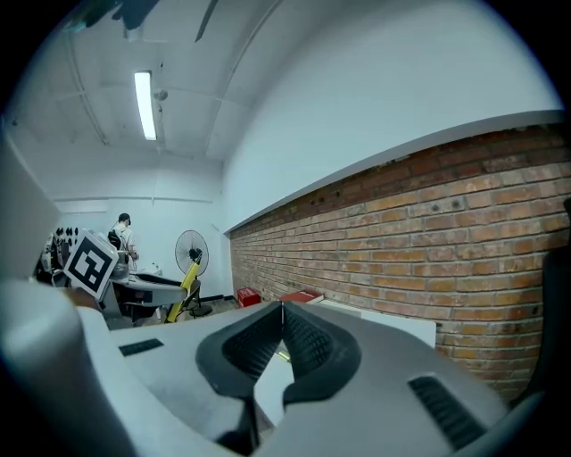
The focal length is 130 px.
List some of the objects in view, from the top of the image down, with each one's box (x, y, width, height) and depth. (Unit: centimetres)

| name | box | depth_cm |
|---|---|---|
| standing fan | [175, 230, 34, 47] | 198.4 |
| black chair | [182, 279, 30, 40] | 179.9 |
| red box | [237, 287, 24, 20] | 141.1 |
| red box | [279, 289, 45, 14] | 76.1 |

